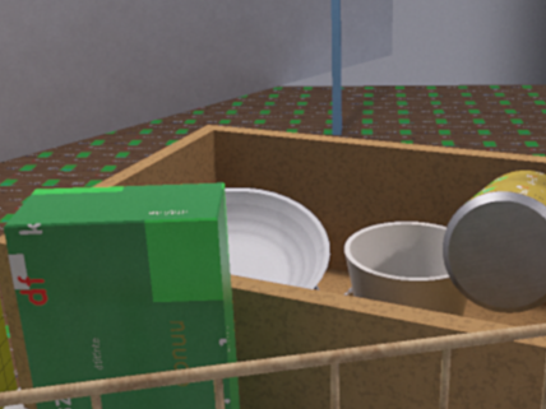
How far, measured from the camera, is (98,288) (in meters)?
0.300

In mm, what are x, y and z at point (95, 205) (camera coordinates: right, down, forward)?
(-74, 1, 306)

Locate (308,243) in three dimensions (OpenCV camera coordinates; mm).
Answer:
(23, 26, 490)

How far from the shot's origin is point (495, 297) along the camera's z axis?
392 millimetres

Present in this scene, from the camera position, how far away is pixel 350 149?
59.3 cm

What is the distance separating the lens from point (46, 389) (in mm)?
272

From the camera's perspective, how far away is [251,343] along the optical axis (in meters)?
0.383

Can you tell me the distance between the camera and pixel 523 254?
0.382 metres

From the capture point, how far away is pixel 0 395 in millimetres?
269

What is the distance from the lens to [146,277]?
29.8cm

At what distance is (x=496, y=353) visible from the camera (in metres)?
0.325
